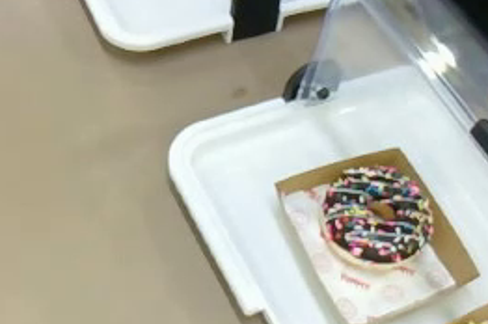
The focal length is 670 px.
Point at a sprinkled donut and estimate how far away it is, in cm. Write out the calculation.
Position in the image: (377, 218)
Opposite edges: (323, 216), (433, 216)
Apparent size = 433 − 323 = 110 px
True size ≈ 9.2 cm
Depth = focal length × true size ÷ apparent size = 670 × 9.2 ÷ 110 = 56.0 cm
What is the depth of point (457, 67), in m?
0.50
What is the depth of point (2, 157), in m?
0.56
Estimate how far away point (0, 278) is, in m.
0.51
